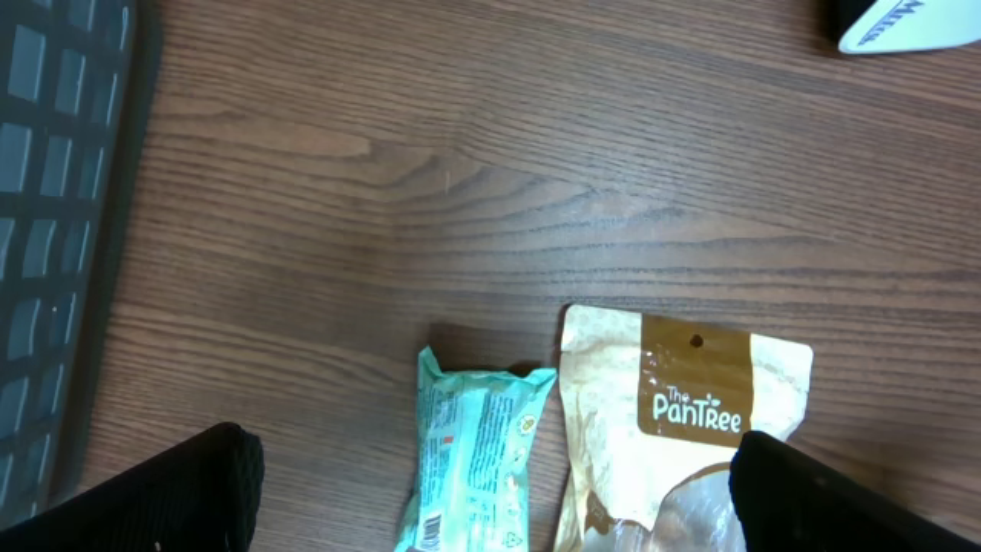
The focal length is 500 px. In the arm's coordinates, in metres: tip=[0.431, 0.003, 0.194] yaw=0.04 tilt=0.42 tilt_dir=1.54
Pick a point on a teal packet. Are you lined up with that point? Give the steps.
Teal packet: pixel (479, 407)
Where the gripper would land: (479, 321)
Offset right in the picture ≈ 0.000 m
Offset up in the picture ≈ -0.042 m
Picture right, in the arm's axes = (cos(yaw), sin(yaw)) = (cos(0.04), sin(0.04)) = (0.999, 0.040)
Picture up, in the arm's axes = (-sin(yaw), cos(yaw)) = (-0.040, 0.999)
Move = offset right * picture right + offset up * picture up = 0.000 * (0.999, 0.040) + (-0.042) * (-0.040, 0.999) = (0.002, -0.042) m
Goal = tip + move = (0.431, 0.003) + (0.002, -0.042) = (0.433, -0.039) m
Distance to move = sqrt(0.002^2 + (-0.042)^2) = 0.042 m
Lined up (within 0.02 m)? 0.042 >= 0.02, so no
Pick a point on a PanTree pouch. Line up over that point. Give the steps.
PanTree pouch: pixel (672, 384)
Where the gripper would land: (479, 321)
Offset right in the picture ≈ 0.107 m
Offset up in the picture ≈ -0.030 m
Picture right, in the arm's axes = (cos(yaw), sin(yaw)) = (cos(0.04), sin(0.04)) = (0.999, 0.040)
Picture up, in the arm's axes = (-sin(yaw), cos(yaw)) = (-0.040, 0.999)
Move = offset right * picture right + offset up * picture up = 0.107 * (0.999, 0.040) + (-0.030) * (-0.040, 0.999) = (0.108, -0.026) m
Goal = tip + move = (0.431, 0.003) + (0.108, -0.026) = (0.539, -0.023) m
Distance to move = sqrt(0.108^2 + (-0.026)^2) = 0.111 m
Lined up to begin with (within 0.02 m)? 0.111 >= 0.02, so no
